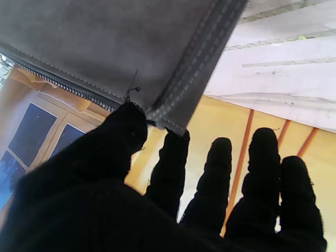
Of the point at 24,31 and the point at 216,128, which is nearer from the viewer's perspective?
the point at 24,31

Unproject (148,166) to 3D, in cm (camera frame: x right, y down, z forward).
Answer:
(-5.1, 11.4, 54.1)

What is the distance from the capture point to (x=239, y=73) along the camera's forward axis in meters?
0.35

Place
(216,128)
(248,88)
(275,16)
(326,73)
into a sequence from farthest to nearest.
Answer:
(216,128) > (248,88) > (326,73) > (275,16)

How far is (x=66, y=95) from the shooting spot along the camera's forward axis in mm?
819

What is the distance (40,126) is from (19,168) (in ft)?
0.56

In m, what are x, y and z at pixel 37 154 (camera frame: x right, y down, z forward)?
(-0.482, 0.107, 0.765)

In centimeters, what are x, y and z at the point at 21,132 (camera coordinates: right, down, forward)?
(-60.5, 2.8, 86.0)

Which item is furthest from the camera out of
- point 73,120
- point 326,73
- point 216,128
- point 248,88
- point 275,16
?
point 73,120

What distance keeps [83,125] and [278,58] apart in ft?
2.13

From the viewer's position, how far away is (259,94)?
15.66 inches

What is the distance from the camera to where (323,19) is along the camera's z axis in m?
0.17

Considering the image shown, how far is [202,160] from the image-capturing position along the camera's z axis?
0.49m

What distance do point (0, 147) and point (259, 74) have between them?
1059mm

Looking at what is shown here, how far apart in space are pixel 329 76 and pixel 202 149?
1.034ft

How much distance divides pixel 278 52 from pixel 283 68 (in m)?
0.04

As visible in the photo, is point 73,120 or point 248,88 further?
point 73,120

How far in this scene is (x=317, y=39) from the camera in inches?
7.92

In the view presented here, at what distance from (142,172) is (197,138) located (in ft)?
0.59

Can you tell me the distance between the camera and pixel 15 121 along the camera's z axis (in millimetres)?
909

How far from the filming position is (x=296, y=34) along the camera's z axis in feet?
0.69

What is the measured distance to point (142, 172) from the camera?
21.41 inches

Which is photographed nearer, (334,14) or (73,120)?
(334,14)
